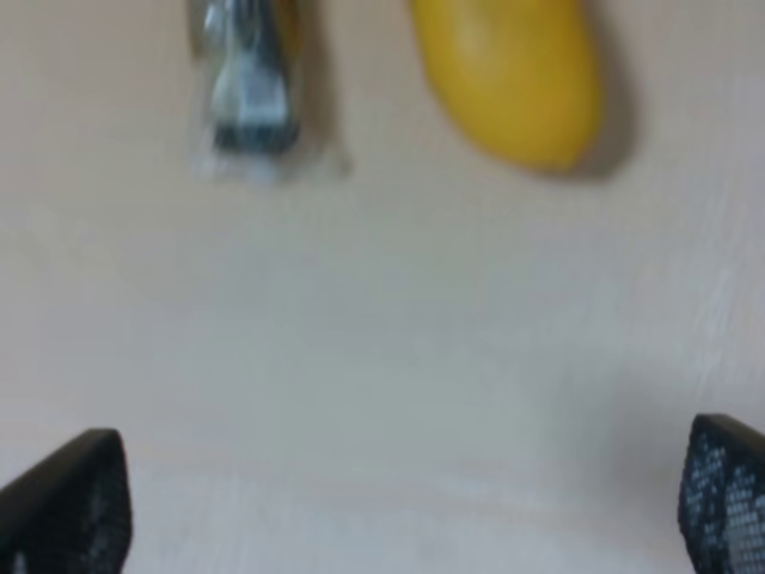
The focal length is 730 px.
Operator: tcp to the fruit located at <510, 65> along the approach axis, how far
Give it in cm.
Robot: 15.9 centimeters
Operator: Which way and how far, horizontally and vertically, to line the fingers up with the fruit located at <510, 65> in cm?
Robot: right 4.5 centimeters, up 4.8 centimeters
